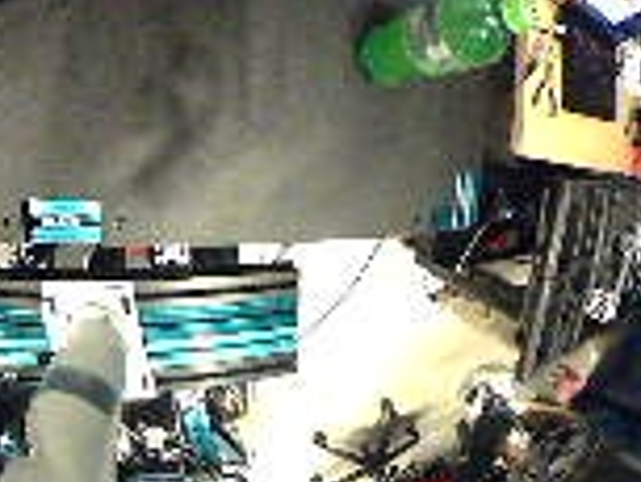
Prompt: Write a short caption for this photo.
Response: Green bottle on a grey surface beside a cluttered area

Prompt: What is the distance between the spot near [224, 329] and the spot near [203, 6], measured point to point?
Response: about 42.6 cm

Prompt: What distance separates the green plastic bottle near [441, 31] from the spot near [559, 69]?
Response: about 54.2 cm

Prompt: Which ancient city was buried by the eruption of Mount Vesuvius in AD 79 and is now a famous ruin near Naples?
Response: Pompeii

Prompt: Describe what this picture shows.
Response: A blurry view shows a green bottle on a dark grey surface, with an orange box at the upper right, a pale gripper-like part at the lower left, and a cluttered, brightly lit area below.

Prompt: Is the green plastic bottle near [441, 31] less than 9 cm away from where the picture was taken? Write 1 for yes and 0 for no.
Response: 0

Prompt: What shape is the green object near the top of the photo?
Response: It is long and rounded, like a bottle lying on its side.

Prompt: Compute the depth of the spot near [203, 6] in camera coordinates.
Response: about 27.3 cm

